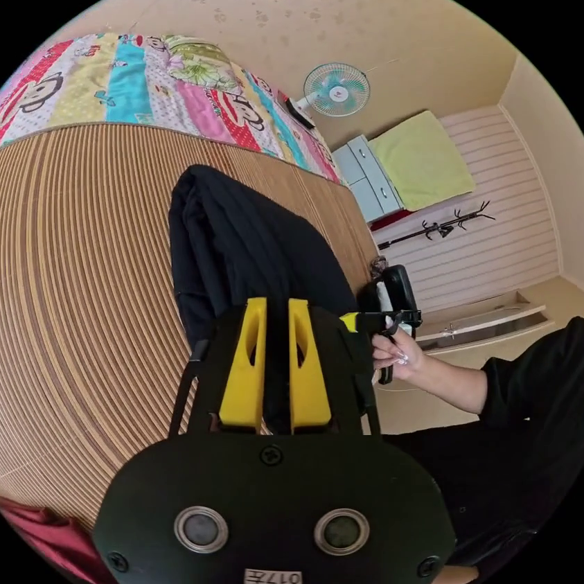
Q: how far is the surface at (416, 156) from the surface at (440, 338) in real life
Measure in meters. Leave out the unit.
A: 2.21
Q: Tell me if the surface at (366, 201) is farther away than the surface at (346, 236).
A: Yes
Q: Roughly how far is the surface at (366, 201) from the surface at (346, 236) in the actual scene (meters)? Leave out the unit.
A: 1.66
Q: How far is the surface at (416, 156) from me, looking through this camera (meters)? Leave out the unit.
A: 1.80
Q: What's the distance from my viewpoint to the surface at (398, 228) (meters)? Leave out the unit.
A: 2.44
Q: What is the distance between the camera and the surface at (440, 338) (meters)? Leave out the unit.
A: 1.90
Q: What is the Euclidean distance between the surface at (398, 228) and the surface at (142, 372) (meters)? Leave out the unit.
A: 2.98
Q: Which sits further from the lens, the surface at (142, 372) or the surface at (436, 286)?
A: surface at (436, 286)
